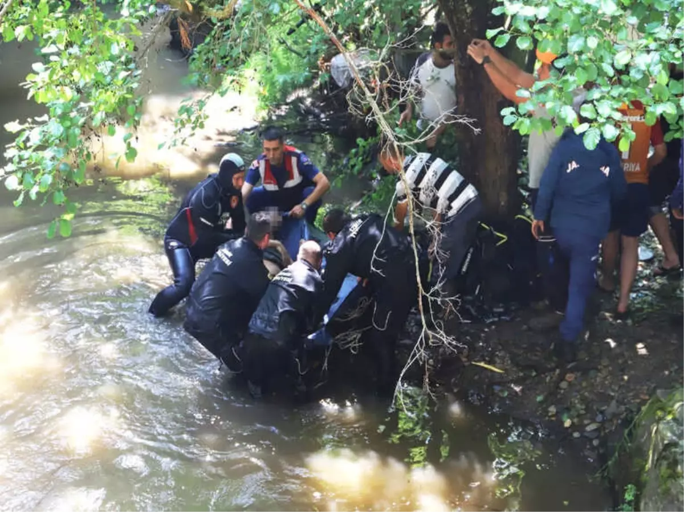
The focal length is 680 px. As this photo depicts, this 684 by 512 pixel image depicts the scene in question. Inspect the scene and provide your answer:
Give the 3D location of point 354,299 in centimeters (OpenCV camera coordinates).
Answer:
(10, 34, 535)

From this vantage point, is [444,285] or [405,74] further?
[405,74]

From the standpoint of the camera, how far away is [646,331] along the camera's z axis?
5.09 meters

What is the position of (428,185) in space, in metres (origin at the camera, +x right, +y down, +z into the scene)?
(0.66, -0.54, 5.21)

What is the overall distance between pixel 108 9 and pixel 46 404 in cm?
1546

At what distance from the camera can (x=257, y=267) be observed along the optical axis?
16.7 ft

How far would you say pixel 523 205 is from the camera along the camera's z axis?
20.4 ft

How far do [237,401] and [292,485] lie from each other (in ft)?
3.35

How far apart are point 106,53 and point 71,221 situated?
4.86 m

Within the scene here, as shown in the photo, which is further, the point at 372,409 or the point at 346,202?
the point at 346,202

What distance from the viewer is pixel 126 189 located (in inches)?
357

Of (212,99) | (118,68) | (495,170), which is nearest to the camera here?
(118,68)

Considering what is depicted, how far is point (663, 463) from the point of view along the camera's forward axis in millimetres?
3551

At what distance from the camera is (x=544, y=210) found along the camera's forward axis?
4.79 metres

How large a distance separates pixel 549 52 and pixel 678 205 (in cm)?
259

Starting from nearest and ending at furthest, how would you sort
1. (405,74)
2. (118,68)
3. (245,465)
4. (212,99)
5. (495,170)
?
(118,68), (245,465), (495,170), (405,74), (212,99)

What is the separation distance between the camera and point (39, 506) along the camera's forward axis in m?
4.37

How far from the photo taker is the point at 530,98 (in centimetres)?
284

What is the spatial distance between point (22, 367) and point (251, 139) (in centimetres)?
558

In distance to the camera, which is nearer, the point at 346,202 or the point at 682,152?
the point at 682,152

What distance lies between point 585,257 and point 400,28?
292 cm

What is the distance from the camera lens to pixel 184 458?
4789mm

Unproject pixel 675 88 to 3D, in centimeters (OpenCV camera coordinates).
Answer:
(134, -67, 272)
